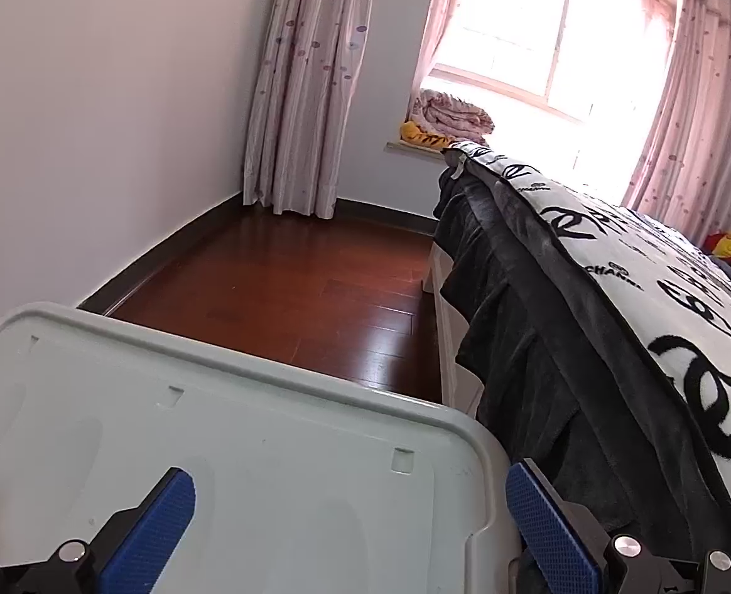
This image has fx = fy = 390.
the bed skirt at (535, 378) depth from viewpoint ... 33.0 centimeters
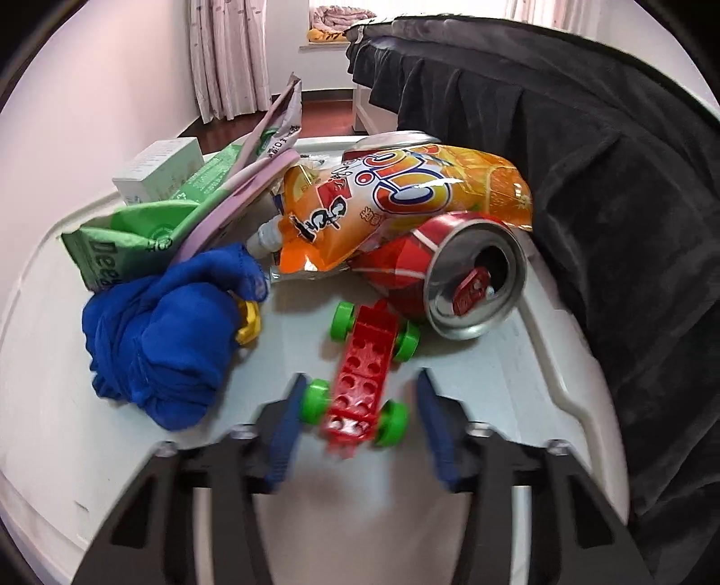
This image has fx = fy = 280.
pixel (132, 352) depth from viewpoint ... 8.1 centimeters
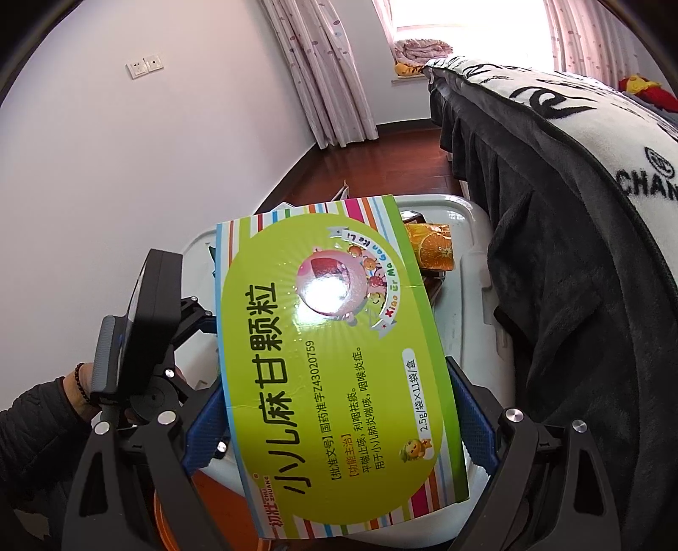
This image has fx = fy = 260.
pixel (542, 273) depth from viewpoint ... 16.0 centimeters
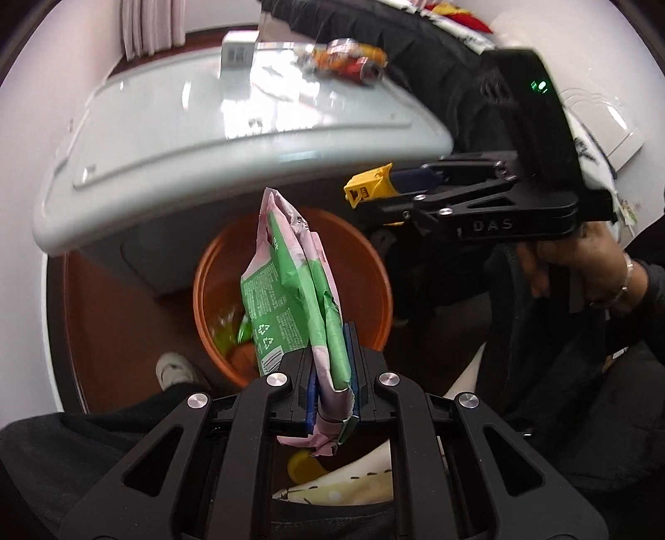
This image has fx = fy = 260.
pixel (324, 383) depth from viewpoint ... 8.5 centimeters
